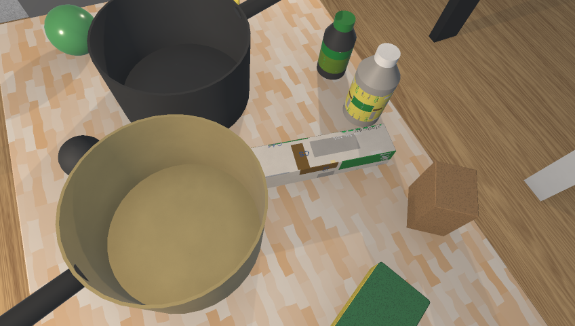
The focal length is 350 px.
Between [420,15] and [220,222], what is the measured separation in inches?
70.48

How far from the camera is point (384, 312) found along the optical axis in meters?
0.384

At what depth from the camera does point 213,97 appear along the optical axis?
0.430m

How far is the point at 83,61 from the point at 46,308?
1.324 feet

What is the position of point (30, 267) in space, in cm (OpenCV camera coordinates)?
(-30.2, 12.3, 40.8)

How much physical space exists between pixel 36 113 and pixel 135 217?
0.745 ft

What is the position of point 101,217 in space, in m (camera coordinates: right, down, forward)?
(-0.220, 0.065, 0.411)

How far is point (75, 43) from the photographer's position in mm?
510

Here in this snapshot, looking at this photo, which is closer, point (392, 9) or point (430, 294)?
point (430, 294)

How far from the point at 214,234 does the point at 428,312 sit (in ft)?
0.919

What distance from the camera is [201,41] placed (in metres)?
0.576

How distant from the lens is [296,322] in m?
0.406

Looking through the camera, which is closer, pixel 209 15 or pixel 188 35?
pixel 209 15

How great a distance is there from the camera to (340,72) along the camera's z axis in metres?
0.565

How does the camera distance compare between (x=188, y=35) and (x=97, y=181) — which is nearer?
(x=97, y=181)

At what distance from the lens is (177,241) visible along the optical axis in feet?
1.419

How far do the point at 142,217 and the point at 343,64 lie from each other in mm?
370

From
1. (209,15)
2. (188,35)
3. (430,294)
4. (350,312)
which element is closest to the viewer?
(350,312)

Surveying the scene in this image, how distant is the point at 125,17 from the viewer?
0.489m

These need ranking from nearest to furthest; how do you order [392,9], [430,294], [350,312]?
[350,312] < [430,294] < [392,9]

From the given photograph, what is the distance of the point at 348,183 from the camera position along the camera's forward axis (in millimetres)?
494

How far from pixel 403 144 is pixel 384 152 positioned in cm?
7.3

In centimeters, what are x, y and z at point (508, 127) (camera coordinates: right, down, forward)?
(97.5, -15.7, 153.4)
